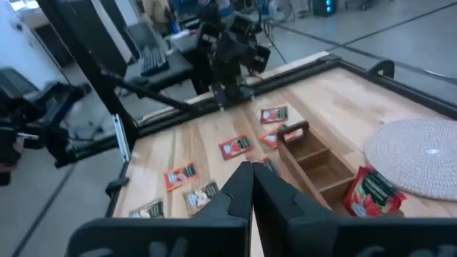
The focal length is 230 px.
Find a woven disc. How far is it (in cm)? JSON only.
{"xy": [411, 147], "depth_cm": 41.2}
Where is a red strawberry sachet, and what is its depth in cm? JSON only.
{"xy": [373, 198], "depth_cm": 30.5}
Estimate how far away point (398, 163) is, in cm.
39.3
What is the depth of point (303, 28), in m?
4.33
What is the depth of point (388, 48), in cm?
270.8
